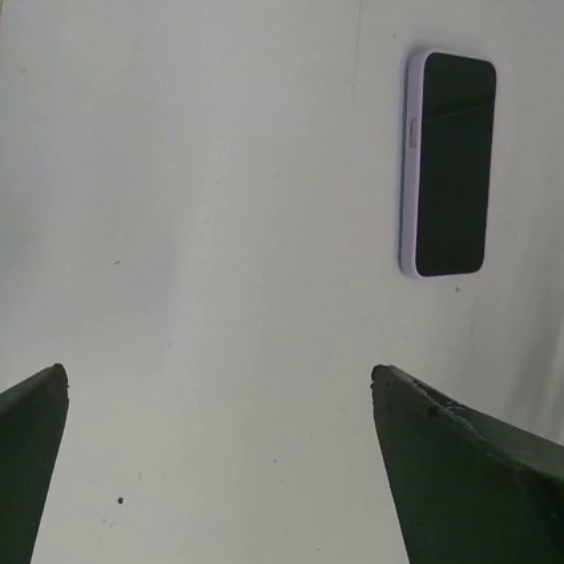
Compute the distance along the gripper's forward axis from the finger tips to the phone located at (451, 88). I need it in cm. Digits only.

25.4

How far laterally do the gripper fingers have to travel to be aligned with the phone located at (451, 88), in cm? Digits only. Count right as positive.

15.4

